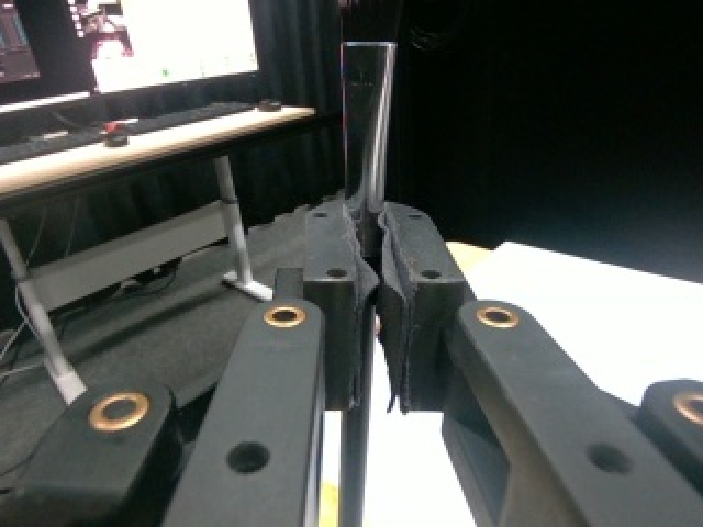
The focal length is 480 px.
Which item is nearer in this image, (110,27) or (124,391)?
(124,391)

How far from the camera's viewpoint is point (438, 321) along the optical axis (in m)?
0.084

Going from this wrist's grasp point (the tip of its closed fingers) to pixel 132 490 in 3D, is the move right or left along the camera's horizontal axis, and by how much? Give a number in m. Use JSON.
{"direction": "left", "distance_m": 0.023}

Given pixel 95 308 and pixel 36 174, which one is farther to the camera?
pixel 95 308

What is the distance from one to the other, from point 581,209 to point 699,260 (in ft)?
0.880

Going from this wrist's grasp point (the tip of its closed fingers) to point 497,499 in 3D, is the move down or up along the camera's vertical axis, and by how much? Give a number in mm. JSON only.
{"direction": "down", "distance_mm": 39}

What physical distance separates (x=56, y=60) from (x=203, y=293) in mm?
1019

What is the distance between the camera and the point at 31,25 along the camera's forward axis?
1.256 metres

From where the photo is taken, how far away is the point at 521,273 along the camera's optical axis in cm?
61.0

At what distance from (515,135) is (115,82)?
1201 mm

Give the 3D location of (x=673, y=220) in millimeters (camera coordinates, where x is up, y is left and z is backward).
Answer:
(88, -661, -1001)

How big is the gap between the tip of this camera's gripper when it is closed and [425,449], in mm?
307

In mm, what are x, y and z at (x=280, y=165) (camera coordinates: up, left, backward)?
(525, 385, -2550)

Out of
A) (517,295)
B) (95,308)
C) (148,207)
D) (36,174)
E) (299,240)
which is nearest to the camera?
(517,295)

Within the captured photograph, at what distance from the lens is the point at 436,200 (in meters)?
1.576

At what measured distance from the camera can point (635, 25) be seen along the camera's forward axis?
961mm

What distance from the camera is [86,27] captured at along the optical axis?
136.3 centimetres

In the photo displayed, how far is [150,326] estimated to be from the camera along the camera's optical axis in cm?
180.9

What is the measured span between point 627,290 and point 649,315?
49 mm

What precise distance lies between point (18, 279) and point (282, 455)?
5.374 ft

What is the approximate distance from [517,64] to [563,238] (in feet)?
1.472

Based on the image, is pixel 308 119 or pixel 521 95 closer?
pixel 521 95

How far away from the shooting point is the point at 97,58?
4.593 ft

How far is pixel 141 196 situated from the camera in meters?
1.790

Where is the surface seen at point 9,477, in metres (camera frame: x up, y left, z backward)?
(-0.573, 0.913, -1.226)

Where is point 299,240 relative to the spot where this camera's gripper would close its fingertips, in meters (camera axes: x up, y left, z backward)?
(0.112, 0.263, -2.300)

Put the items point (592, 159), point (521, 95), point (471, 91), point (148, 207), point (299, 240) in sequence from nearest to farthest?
1. point (592, 159)
2. point (521, 95)
3. point (471, 91)
4. point (148, 207)
5. point (299, 240)
